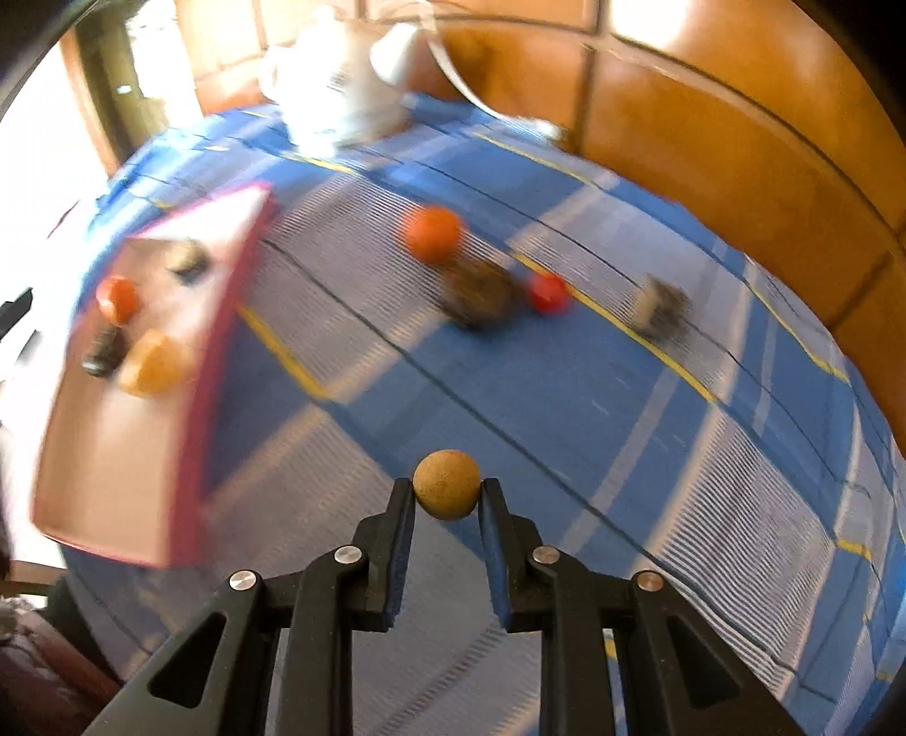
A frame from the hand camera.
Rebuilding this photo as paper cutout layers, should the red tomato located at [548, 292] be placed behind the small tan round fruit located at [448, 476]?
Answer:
Yes
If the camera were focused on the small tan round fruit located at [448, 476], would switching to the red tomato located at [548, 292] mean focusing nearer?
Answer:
No
